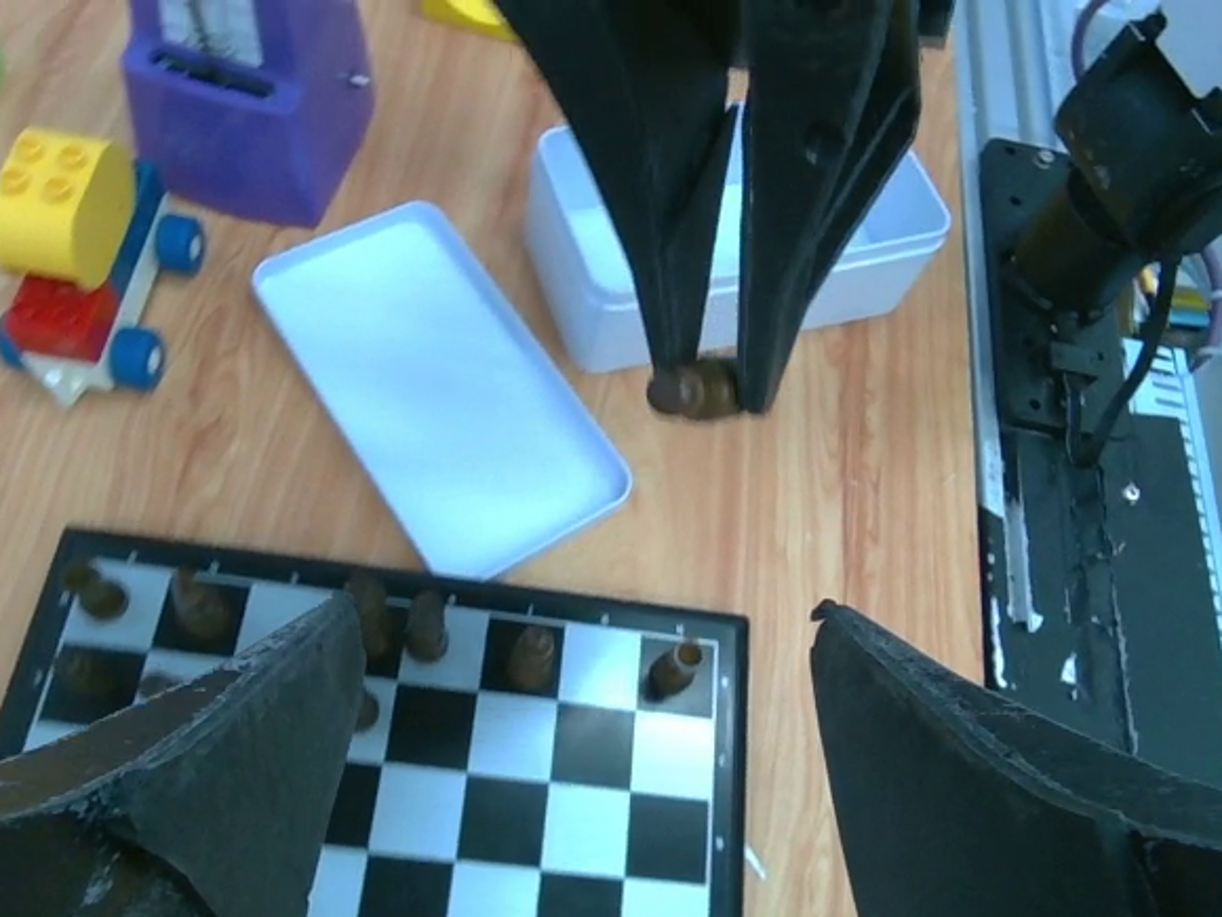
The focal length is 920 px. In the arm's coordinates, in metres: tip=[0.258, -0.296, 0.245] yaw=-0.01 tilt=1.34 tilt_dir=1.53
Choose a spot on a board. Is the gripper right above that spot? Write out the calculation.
Board: at (525, 884)
Where the gripper would land: (531, 807)
Offset right in the image: about -0.002 m
Offset up in the image: about -0.027 m
Image right, in the arm's axes = (cos(yaw), sin(yaw)) = (cos(-0.01), sin(-0.01)) = (1.000, -0.010)
Image up, in the arm's axes = (-sin(yaw), cos(yaw)) = (0.010, 1.000)
Move = offset right * image right + offset up * image up = -0.002 * (1.000, -0.010) + (-0.027) * (0.010, 1.000) = (-0.002, -0.027) m
Target = tip + move = (0.258, -0.296) + (-0.002, -0.027) = (0.256, -0.323) m
Distance to move = sqrt((-0.002)^2 + (-0.027)^2) = 0.027 m
Lined up (within 0.02 m)? 0.027 >= 0.02, so no
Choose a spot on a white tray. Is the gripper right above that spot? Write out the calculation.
White tray: at (483, 447)
Where the gripper would land: (531, 807)
Offset right in the image: about -0.028 m
Offset up in the image: about 0.159 m
Image right, in the arm's axes = (cos(yaw), sin(yaw)) = (cos(-0.01), sin(-0.01)) = (1.000, -0.010)
Image up, in the arm's axes = (-sin(yaw), cos(yaw)) = (0.010, 1.000)
Move = offset right * image right + offset up * image up = -0.028 * (1.000, -0.010) + 0.159 * (0.010, 1.000) = (-0.026, 0.159) m
Target = tip + move = (0.258, -0.296) + (-0.026, 0.159) = (0.232, -0.137) m
Distance to move = sqrt((-0.026)^2 + 0.159^2) = 0.161 m
Lined up (within 0.02 m)? 0.161 >= 0.02, so no
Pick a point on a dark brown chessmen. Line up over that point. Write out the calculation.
Dark brown chessmen: at (97, 595)
Where the gripper would land: (531, 807)
Offset right in the image: about -0.167 m
Offset up in the image: about 0.070 m
Image right, in the arm's axes = (cos(yaw), sin(yaw)) = (cos(-0.01), sin(-0.01)) = (1.000, -0.010)
Image up, in the arm's axes = (-sin(yaw), cos(yaw)) = (0.010, 1.000)
Move = offset right * image right + offset up * image up = -0.167 * (1.000, -0.010) + 0.070 * (0.010, 1.000) = (-0.166, 0.072) m
Target = tip + move = (0.258, -0.296) + (-0.166, 0.072) = (0.092, -0.224) m
Distance to move = sqrt((-0.166)^2 + 0.072^2) = 0.181 m
Lined up before moving (within 0.02 m)? 0.181 >= 0.02, so no
